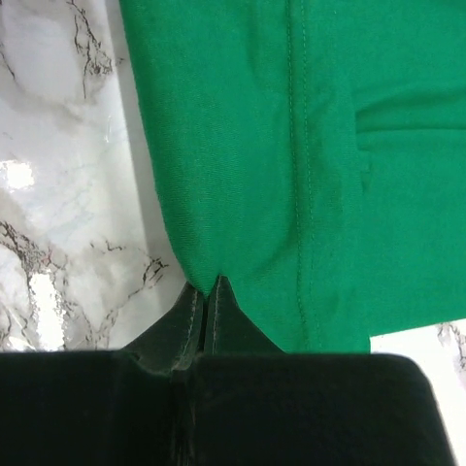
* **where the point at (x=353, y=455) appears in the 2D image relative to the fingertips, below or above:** below
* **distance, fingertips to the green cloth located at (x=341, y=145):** 3 inches
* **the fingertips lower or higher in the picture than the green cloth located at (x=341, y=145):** lower
